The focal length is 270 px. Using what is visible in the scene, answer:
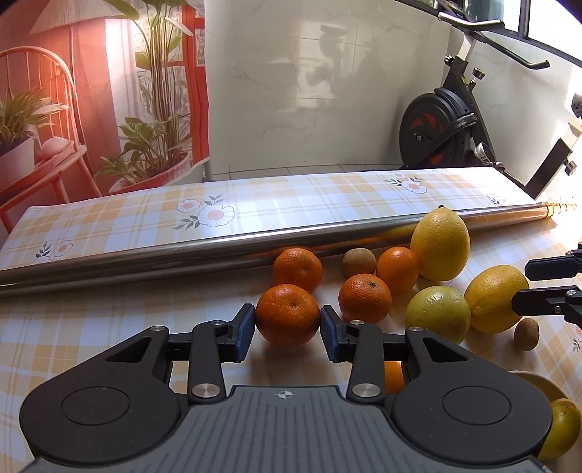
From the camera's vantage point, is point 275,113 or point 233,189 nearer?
point 233,189

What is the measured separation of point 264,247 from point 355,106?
4.254ft

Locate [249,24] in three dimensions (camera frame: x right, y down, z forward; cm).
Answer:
(-15.4, -91.9, 84.5)

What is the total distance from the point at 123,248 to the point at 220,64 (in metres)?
1.048

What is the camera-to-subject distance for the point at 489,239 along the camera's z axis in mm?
265

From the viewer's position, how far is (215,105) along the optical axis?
1.049m

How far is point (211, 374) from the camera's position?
0.222 feet

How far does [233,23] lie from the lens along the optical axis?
0.823m

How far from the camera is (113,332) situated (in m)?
0.163

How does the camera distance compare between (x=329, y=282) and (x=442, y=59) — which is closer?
(x=329, y=282)

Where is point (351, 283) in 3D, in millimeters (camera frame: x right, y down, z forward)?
(44, 25, 178)

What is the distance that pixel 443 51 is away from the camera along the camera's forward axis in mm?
1008

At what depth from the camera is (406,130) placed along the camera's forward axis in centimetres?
119.2

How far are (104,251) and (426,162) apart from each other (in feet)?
4.181

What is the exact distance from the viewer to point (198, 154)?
965 millimetres

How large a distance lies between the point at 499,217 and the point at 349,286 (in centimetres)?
25.6

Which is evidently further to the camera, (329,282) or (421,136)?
(421,136)

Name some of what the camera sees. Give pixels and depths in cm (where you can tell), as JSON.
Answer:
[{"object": "yellowish fruit", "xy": [561, 425]}, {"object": "pole", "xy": [242, 249], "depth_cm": 20.4}, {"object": "upright lemon", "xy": [441, 245], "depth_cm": 19.1}, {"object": "mandarin", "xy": [288, 315], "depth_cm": 13.4}, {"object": "plate", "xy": [541, 383]}]
